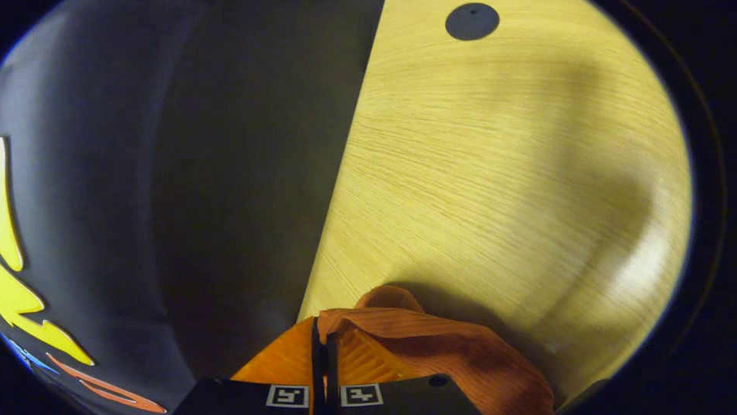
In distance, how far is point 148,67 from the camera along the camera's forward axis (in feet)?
0.32

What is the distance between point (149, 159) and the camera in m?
0.13

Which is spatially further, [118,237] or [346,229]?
[346,229]

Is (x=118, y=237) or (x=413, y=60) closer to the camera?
(x=118, y=237)

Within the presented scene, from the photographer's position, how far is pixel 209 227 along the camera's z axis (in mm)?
192

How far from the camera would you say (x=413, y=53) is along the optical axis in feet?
0.63

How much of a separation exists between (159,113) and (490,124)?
0.23 metres

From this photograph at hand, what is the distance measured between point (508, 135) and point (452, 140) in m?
0.04

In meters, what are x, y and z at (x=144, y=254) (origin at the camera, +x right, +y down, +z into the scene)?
(-0.195, 0.049, 0.148)

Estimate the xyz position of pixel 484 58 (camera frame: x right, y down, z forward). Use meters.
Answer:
(0.090, -0.119, 0.133)

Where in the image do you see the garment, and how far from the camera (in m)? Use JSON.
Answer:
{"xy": [445, 355], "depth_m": 0.123}

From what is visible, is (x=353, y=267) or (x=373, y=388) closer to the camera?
(x=373, y=388)

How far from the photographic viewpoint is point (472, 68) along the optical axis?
5.65 inches

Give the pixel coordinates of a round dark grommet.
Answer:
(472,21)

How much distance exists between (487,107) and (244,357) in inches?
18.60

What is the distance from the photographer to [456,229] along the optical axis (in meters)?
0.15

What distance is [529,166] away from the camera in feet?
0.38

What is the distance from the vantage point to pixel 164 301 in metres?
0.17

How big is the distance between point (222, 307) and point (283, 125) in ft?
0.80
